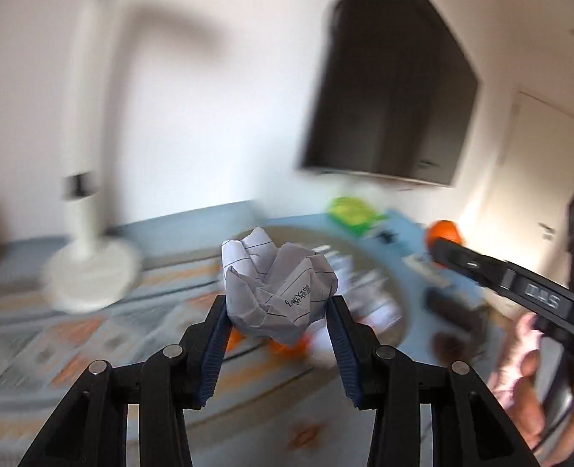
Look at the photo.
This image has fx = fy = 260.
**Length of the straight line joining point 404,57 and point 250,189? Answer in inches.**
19.1

**Depth of point 171,224 from the viewer? Answer in inches.**
18.1

**Point 219,110 or point 87,145: which one is farther away from the camera?**
point 219,110

**I'm checking: point 142,310 further than 19 inches from the camera? Answer yes or no.**
no

**Is point 250,189 farther from the camera than point 281,15? Answer yes or no.**
yes

